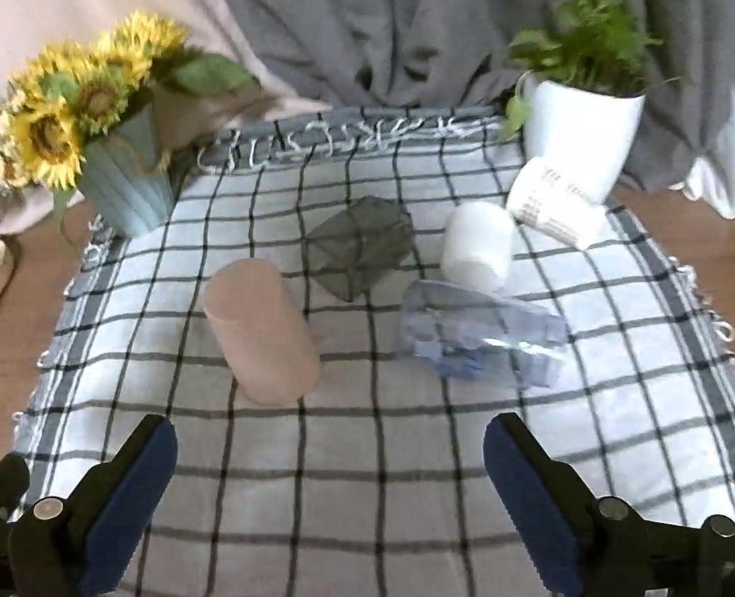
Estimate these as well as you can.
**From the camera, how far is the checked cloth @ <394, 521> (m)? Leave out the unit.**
0.272

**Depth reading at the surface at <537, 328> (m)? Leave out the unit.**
0.294

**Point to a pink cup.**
<261, 330>

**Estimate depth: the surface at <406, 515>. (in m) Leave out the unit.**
0.274

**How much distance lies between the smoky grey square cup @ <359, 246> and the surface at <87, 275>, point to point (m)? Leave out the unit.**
0.350

